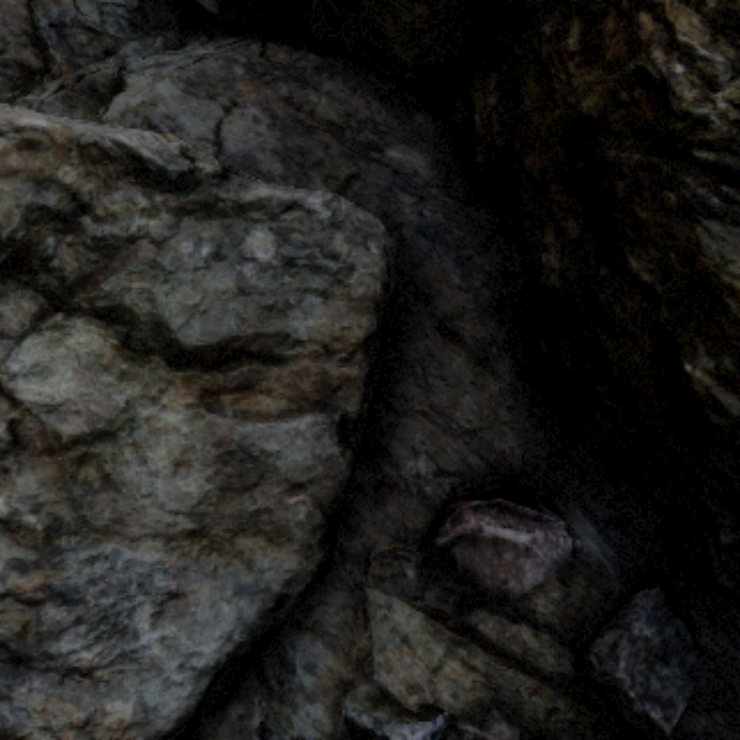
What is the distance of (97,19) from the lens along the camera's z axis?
5699 mm

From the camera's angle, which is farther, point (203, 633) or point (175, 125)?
point (175, 125)

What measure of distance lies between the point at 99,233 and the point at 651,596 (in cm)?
304

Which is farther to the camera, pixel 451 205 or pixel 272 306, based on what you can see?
pixel 451 205

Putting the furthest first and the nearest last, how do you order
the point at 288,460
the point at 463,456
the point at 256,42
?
1. the point at 256,42
2. the point at 463,456
3. the point at 288,460

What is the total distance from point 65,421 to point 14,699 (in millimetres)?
1020

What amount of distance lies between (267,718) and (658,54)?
3.22 meters

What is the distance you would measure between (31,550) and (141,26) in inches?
177

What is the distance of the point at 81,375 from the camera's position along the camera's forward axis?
9.67 ft

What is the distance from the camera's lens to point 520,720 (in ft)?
11.4

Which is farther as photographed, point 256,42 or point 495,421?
point 256,42

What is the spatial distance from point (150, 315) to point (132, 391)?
12.9 inches

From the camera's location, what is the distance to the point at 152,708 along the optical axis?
3030mm

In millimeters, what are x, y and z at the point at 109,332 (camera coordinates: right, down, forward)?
(-1067, -163, 3052)

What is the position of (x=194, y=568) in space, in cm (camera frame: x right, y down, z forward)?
(-73, 82, 315)

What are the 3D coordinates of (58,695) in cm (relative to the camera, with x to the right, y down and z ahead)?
(-116, 121, 285)

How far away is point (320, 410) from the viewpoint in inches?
139

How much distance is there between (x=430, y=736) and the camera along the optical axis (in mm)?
3372

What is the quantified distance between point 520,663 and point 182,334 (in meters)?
2.18

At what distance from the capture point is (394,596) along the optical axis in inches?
141

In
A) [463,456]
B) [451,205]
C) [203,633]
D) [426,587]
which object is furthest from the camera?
[451,205]

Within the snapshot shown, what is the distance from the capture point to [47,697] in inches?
112

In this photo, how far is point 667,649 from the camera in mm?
3553
